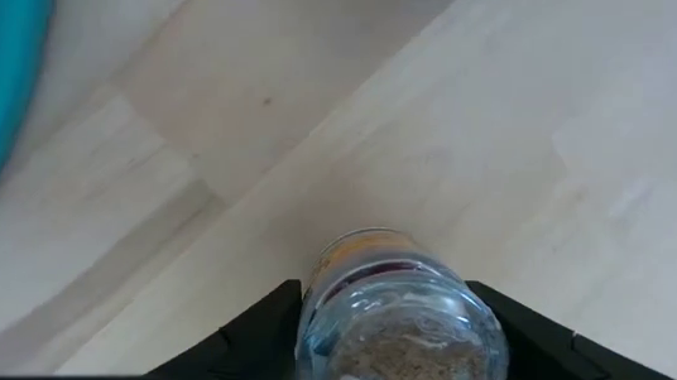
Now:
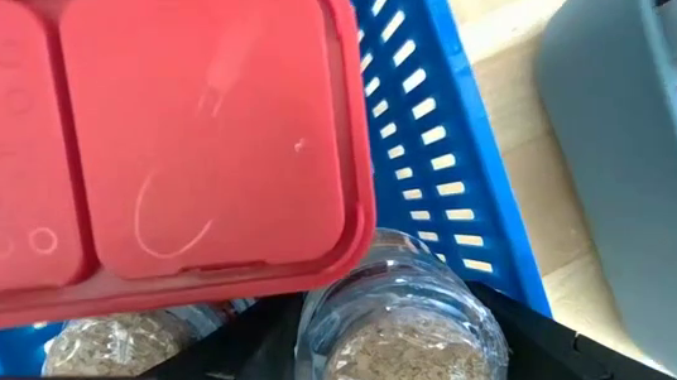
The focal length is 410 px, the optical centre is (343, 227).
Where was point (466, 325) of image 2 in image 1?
moved
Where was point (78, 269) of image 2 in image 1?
out of view
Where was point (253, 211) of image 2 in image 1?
out of view
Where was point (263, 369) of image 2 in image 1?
on the gripper
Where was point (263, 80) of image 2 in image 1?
out of view
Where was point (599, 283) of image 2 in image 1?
out of view
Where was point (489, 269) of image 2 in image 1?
out of view
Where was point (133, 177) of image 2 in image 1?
out of view
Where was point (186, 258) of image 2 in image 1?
out of view
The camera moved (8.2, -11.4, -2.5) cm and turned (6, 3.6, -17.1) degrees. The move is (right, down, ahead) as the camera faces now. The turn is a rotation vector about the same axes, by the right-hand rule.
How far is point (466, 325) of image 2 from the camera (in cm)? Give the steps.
Match in image 1: it moved, so can't triangulate
Depth by eye ≈ 7.3 cm
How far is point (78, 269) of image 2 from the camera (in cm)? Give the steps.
Match in image 1: out of view, so can't triangulate
Depth by eye ≈ 5.5 cm
